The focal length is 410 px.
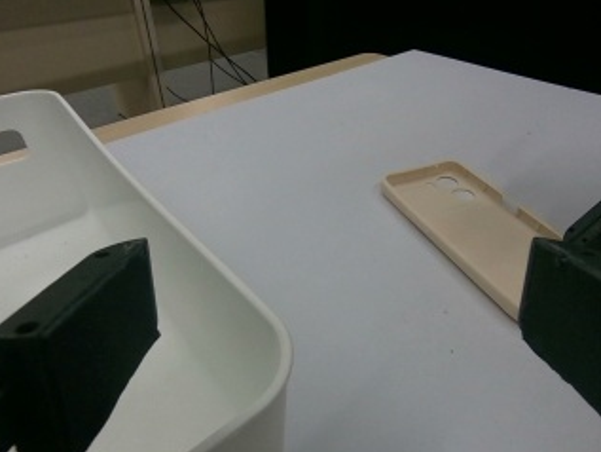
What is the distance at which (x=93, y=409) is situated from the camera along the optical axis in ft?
0.235

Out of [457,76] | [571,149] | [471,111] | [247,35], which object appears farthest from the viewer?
[247,35]

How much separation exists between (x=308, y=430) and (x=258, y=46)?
1885mm

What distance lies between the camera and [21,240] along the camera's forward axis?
29.4 centimetres

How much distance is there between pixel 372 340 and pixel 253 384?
8.7 cm

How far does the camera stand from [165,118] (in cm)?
50.8

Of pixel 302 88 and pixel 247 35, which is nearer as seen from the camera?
pixel 302 88

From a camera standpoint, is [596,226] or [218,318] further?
[596,226]

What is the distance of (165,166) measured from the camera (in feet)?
1.249

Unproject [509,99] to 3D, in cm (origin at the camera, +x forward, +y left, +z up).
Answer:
(51.2, -26.2, 15.9)

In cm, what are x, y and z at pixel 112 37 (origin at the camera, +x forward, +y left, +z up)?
(146.3, 66.9, 67.3)

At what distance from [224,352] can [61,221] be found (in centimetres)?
20.8

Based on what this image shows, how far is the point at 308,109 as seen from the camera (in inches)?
19.15

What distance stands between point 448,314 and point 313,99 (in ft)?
1.148

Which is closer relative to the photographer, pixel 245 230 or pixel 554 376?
pixel 554 376

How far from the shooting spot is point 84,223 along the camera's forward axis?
309mm

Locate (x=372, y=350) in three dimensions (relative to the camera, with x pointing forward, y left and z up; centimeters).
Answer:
(22.1, -3.9, -6.7)

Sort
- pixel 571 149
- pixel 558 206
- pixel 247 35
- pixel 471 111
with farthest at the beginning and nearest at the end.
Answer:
pixel 247 35 > pixel 471 111 > pixel 571 149 > pixel 558 206

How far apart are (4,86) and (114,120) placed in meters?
0.676

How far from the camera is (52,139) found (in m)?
0.282

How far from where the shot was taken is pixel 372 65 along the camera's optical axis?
0.622m

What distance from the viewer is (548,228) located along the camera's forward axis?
296 mm

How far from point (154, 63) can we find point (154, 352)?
5.272ft
